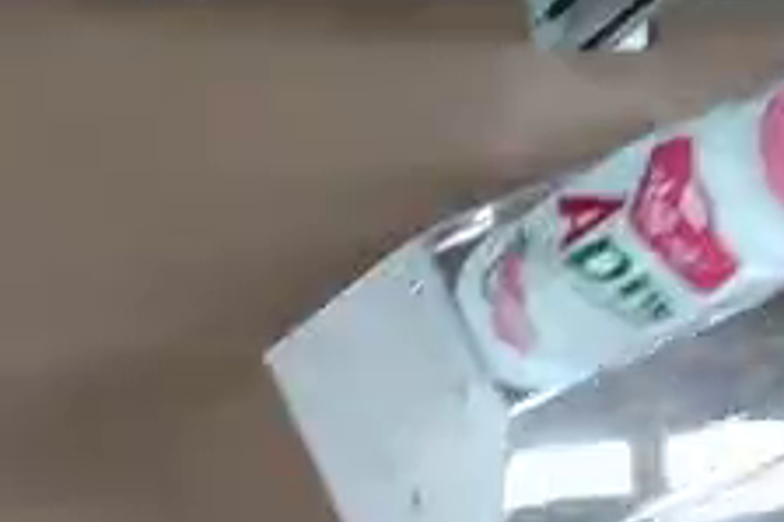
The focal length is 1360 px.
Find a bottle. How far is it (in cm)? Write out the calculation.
Position in the image: (652, 243)
Opposite edges: (652, 139), (736, 308)
Size in the image = √((736 - 652)² + (308 - 139)²) = 189 px
Physical size ≈ 5.7 cm
Depth = focal length · physical size / size in the image = 1360 · 5.7 / 189 = 41.0 cm
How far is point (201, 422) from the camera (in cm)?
69.9
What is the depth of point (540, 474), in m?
0.73
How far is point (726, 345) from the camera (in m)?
0.77
